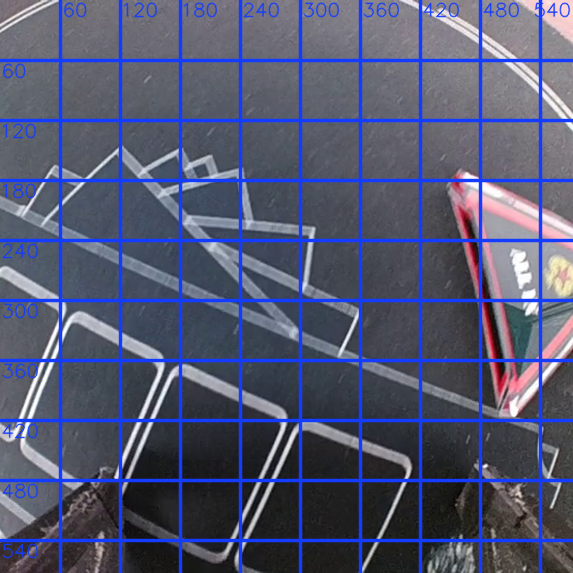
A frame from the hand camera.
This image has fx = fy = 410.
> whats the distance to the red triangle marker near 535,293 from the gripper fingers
8.7 cm
